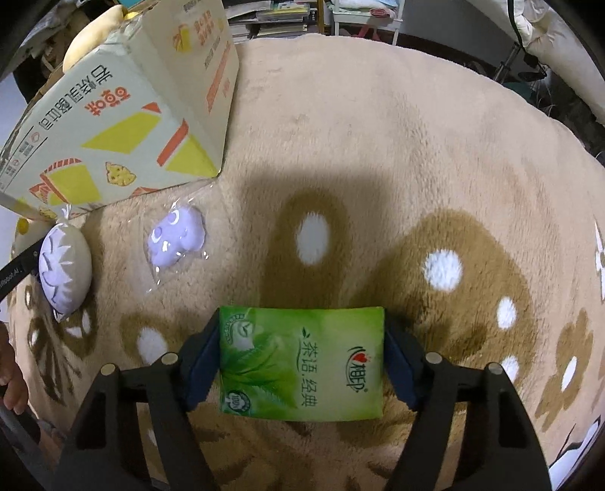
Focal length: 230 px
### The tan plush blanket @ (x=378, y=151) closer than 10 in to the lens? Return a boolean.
true

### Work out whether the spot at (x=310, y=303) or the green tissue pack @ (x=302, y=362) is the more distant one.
the spot at (x=310, y=303)

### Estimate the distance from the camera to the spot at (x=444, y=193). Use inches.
5.1 in

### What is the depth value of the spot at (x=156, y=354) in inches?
4.8 in

